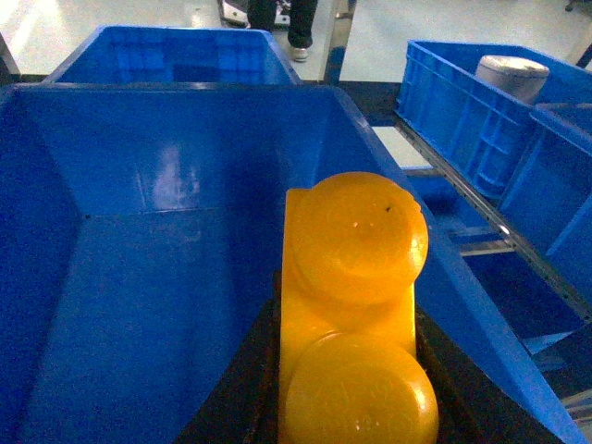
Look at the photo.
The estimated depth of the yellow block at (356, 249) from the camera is 68 millimeters.
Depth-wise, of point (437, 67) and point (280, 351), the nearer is point (280, 351).
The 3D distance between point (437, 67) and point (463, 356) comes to 783 millimeters.
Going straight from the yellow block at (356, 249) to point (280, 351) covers 27 millimeters.
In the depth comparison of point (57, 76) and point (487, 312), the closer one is point (487, 312).
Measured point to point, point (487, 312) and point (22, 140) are 437 millimeters apart.
